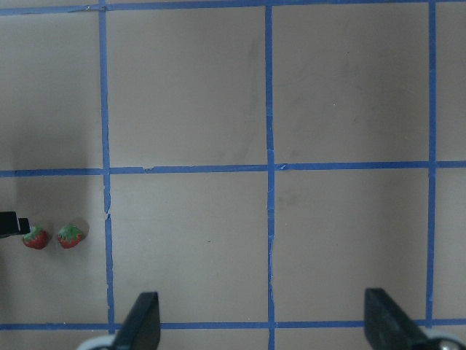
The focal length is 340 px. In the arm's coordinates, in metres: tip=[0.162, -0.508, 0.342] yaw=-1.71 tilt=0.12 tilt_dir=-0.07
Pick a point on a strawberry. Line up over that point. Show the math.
Strawberry: at (36, 240)
Where the gripper would land: (247, 217)
Gap right in the image ≈ -0.302 m
Gap up in the image ≈ -0.024 m
Image right, in the arm's axes = (cos(yaw), sin(yaw)) = (cos(-1.71), sin(-1.71)) = (-0.139, -0.990)
Image up, in the arm's axes = (-sin(yaw), cos(yaw)) = (0.990, -0.139)
Move = gap right × image right + gap up × image up = -0.302 × (-0.139, -0.990) + (-0.024) × (0.990, -0.139) = (0.018, 0.302) m
Target = tip + move = (0.162, -0.508) + (0.018, 0.302) = (0.180, -0.206) m
Distance to move = √(0.018² + 0.302²) = 0.303 m
Lined up already (within 0.02 m)? 0.303 ≥ 0.02, so no
